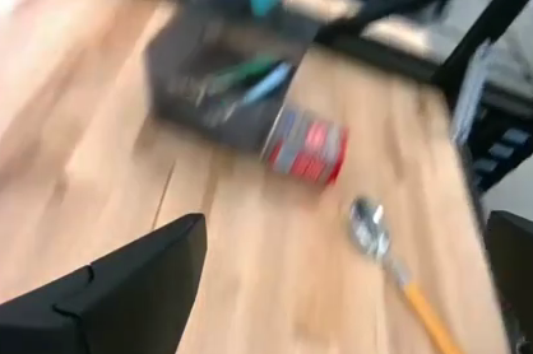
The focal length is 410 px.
Judged from the camera's view, is the sentence 'the handle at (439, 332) is not on the gripper's right' true or false? -> false
Splitting the image down the middle, would the left piece hold more or less of the handle than the right piece? -> less
